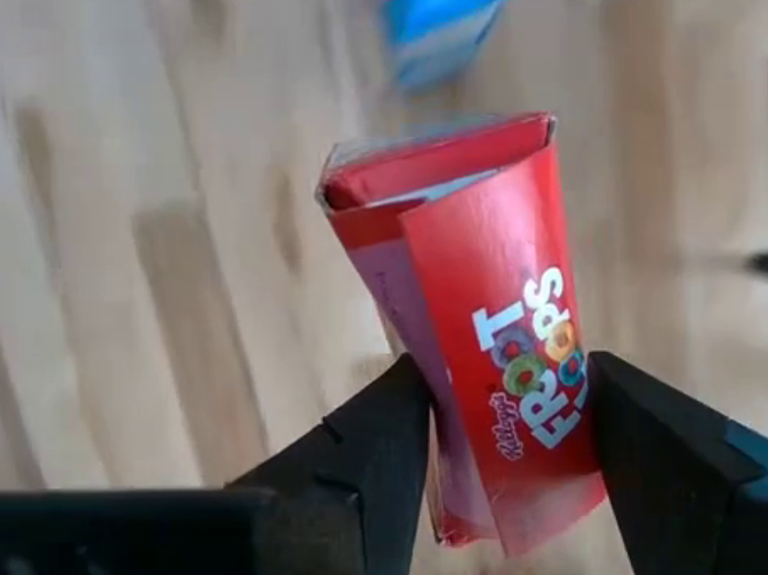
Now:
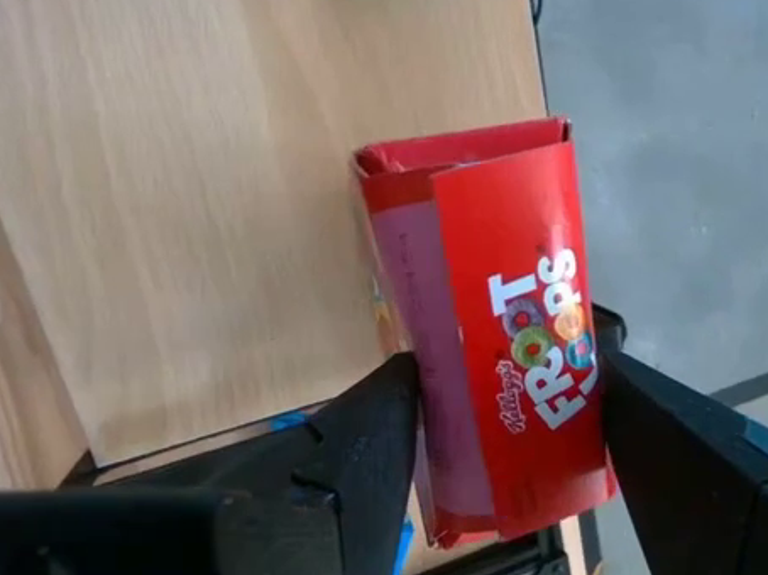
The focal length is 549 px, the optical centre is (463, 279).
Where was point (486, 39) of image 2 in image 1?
out of view
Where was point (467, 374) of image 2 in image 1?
moved
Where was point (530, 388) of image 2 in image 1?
moved
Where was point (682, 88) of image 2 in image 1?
out of view
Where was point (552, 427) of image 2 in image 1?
moved
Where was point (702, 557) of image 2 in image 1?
on the gripper
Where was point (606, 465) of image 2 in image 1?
on the gripper
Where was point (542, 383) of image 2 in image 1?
moved
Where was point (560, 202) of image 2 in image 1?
moved
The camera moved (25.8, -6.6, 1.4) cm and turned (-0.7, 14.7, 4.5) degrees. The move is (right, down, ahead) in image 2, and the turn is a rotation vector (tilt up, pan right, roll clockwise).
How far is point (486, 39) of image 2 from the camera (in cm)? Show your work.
Match in image 1: out of view, so can't triangulate
Estimated depth ≈ 21.2 cm
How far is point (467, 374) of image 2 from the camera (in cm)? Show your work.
Match in image 1: it moved, so can't triangulate
Estimated depth ≈ 9.1 cm
